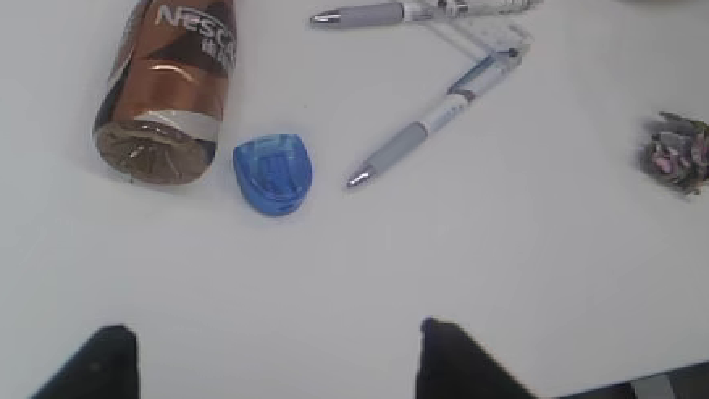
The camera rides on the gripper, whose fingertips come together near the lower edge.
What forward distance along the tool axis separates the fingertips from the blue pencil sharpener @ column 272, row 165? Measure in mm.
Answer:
269 mm
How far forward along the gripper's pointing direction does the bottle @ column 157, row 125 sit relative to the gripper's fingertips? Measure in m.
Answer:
0.234 m
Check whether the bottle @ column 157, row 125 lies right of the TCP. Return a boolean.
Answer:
false
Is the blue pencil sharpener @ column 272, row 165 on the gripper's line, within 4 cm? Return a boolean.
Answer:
false
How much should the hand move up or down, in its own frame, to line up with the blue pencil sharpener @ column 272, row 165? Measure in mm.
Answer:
down: 66 mm
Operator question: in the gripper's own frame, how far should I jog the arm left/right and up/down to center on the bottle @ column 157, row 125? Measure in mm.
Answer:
left: 51 mm / down: 33 mm
